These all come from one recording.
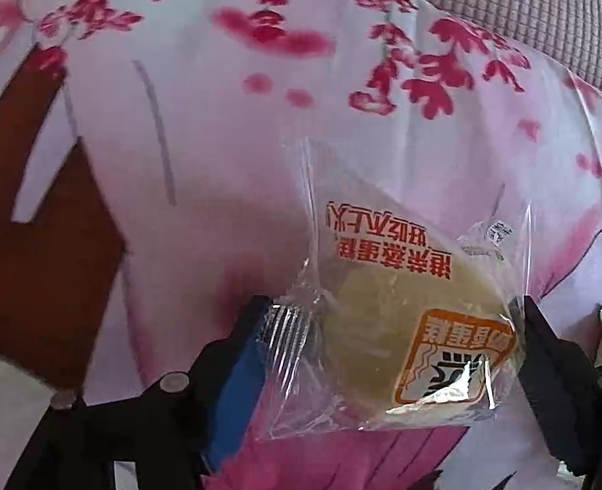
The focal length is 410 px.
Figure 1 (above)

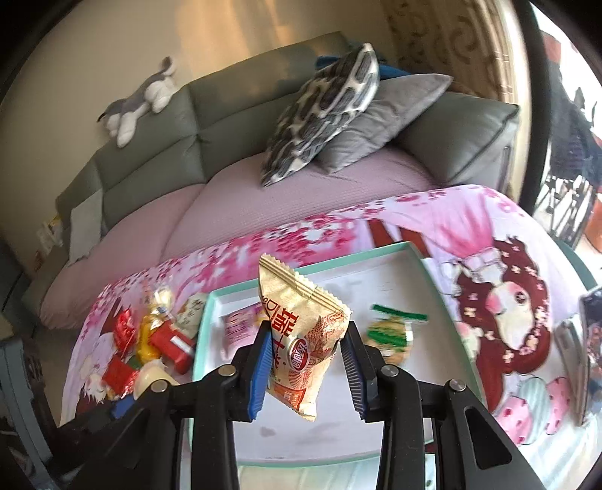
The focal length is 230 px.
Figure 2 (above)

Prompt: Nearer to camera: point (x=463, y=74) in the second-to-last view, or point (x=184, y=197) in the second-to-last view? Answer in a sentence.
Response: It looks like point (x=184, y=197) in the second-to-last view is nearer.

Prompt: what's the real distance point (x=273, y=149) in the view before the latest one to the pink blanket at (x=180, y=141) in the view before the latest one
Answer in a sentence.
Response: It comes to 0.033 metres.

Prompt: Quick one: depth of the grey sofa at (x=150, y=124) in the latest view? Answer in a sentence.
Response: I'd estimate 0.791 metres.

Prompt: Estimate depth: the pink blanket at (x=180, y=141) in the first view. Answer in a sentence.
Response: The pink blanket at (x=180, y=141) in the first view sits about 0.130 metres away.

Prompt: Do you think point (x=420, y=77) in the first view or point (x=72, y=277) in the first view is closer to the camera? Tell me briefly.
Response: Point (x=72, y=277) in the first view.

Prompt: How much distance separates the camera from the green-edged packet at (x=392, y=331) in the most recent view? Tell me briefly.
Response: 0.215 metres or so.

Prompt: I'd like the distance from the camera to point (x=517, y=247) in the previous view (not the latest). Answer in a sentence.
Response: Point (x=517, y=247) in the previous view (not the latest) sits about 0.142 metres away.

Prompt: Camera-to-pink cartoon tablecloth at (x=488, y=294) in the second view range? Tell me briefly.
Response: Roughly 0.221 metres from the viewpoint.

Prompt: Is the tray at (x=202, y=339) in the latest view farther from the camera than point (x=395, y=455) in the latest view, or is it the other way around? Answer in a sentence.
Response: The tray at (x=202, y=339) in the latest view is farther.

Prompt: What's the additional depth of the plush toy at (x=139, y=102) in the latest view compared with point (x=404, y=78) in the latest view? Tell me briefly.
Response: By about 0.343 metres.

